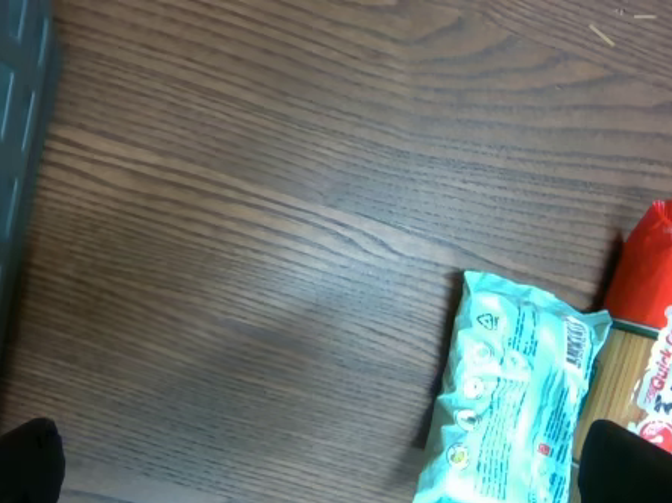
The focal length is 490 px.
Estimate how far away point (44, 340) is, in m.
0.253
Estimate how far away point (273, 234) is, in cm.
26.2
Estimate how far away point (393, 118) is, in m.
0.268
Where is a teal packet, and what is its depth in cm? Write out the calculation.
Pixel: (527, 343)
Edges: (442, 392), (575, 423)
Apparent size = √((575 - 442)² + (423 - 392)²) = 137 px
True size ≈ 6.8 cm
Distance = focal length × true size / apparent size = 490 × 6.8 / 137 = 24.3 cm
